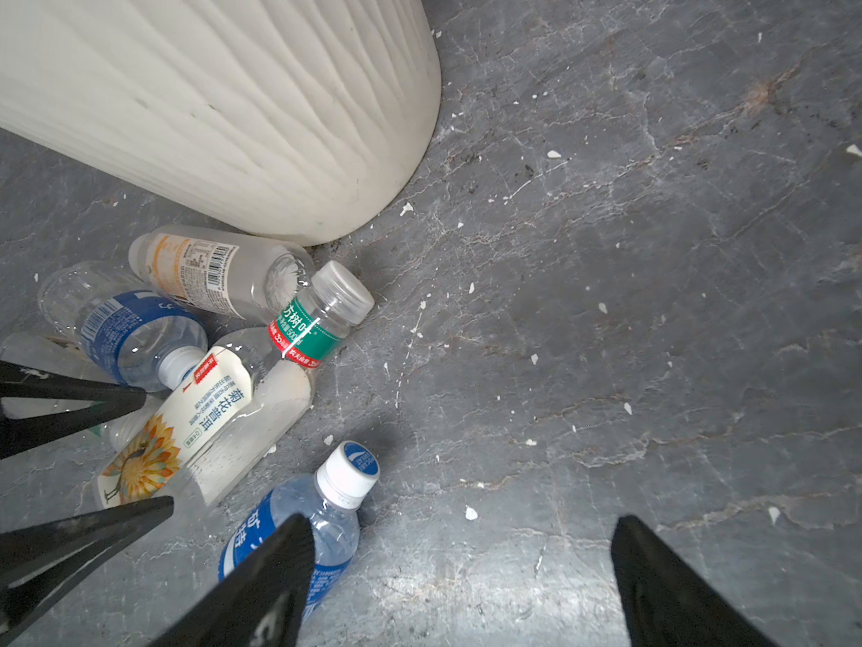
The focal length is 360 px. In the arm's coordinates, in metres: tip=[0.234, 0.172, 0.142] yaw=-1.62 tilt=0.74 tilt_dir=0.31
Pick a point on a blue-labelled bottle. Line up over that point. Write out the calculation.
Blue-labelled bottle: at (323, 495)
Spot straight below the gripper: (528, 460)
Error right in the image ≈ -0.108 m
Error up in the image ≈ -0.014 m
Image right, in the arm's axes = (cos(yaw), sin(yaw)) = (cos(-1.62), sin(-1.62)) = (-0.049, -0.999)
Image up, in the arm's axes = (-sin(yaw), cos(yaw)) = (0.999, -0.049)
Move = error right × image right + error up × image up = -0.108 × (-0.049, -0.999) + (-0.014) × (0.999, -0.049) = (-0.009, 0.109) m
Target = tip + move = (0.234, 0.172) + (-0.009, 0.109) = (0.225, 0.281) m
Length of the move = √((-0.009)² + 0.109²) = 0.109 m
Lined up before moving (within 0.02 m)? 0.109 ≥ 0.02, so no
